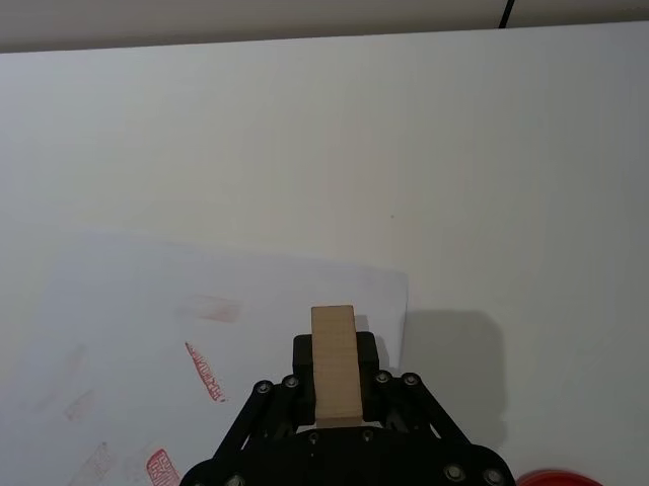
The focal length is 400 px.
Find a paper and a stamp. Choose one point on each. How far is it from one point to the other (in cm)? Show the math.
Paper: pixel (160, 334), depth ≈ 23.4 cm
Stamp: pixel (208, 379), depth ≈ 22.3 cm
Difference across the image ≈ 3.9 cm
Depth difference = 23.4 − 22.3 = 1.1 cm
Distance = √(difference across the image² + depth difference²) = √(3.9² + 1.1²) = 4.1 cm
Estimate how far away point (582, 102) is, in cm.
25.6
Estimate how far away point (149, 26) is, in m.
0.314
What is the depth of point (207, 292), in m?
0.240
